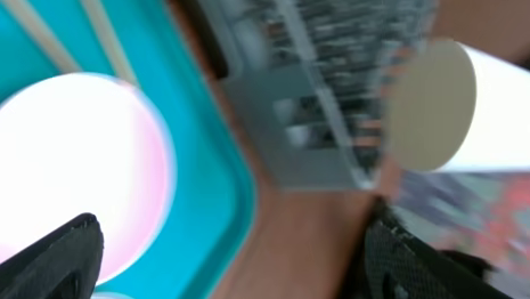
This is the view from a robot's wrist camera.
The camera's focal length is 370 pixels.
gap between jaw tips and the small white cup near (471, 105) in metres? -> 0.14
